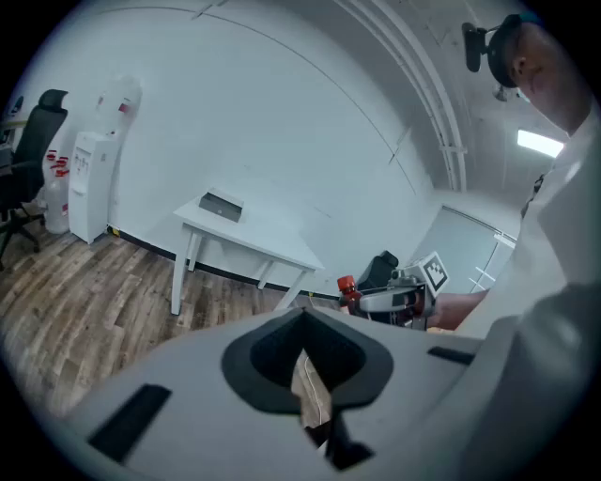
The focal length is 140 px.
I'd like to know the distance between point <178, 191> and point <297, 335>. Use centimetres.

~122.7 centimetres

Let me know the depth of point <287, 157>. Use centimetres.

Close to 99.6 centimetres.

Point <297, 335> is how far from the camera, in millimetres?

The depth is 94 millimetres.

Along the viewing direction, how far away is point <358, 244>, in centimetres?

168.2 centimetres.

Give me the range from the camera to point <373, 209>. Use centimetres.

151.2 centimetres or so.

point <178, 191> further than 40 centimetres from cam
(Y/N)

Y

